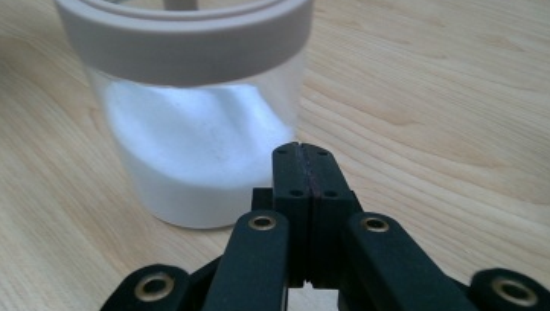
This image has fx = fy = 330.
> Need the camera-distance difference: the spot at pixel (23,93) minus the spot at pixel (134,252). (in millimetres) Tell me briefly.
The gap is 67 mm.
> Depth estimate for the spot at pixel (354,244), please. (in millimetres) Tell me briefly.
Around 69 mm.
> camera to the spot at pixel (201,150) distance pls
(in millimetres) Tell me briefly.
120 mm.
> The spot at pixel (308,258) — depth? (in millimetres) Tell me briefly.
Looks like 83 mm.
